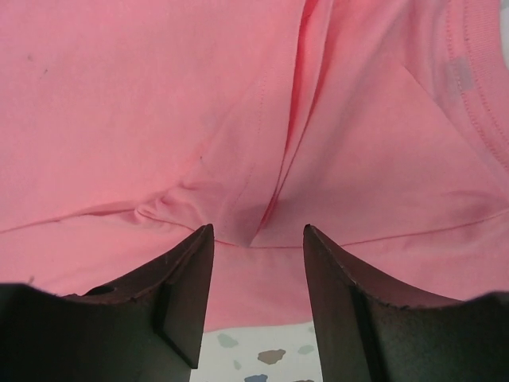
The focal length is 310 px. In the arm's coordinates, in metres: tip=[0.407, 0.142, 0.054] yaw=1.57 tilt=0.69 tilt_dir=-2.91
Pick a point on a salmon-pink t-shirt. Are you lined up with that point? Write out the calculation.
Salmon-pink t-shirt: pixel (160, 118)
Where the gripper would land, going straight down: (271, 211)
Offset right in the picture ≈ -0.066 m
Offset up in the picture ≈ 0.055 m
Picture right, in the arm's axes = (cos(yaw), sin(yaw)) = (cos(1.57), sin(1.57)) = (0.001, 1.000)
Picture up, in the arm's axes = (-sin(yaw), cos(yaw)) = (-1.000, 0.001)
Move = offset right * picture right + offset up * picture up = -0.066 * (0.001, 1.000) + 0.055 * (-1.000, 0.001) = (-0.055, -0.066) m
New position = tip + move = (0.407, 0.142) + (-0.055, -0.066) = (0.352, 0.076) m
Length of the move = sqrt((-0.055)^2 + (-0.066)^2) = 0.086 m
Lined up (within 0.02 m)? 0.086 >= 0.02, so no
